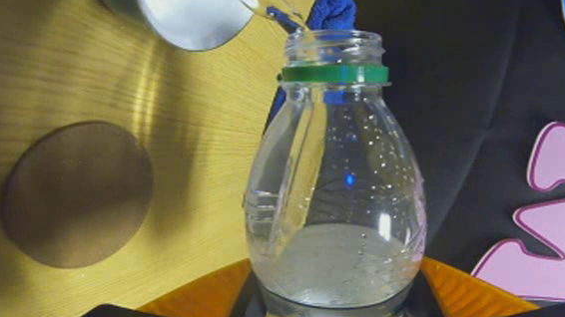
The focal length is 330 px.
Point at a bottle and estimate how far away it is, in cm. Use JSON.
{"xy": [336, 220], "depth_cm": 9.7}
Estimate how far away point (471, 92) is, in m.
0.529
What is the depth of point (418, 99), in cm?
57.0
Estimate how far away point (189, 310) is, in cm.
9.4
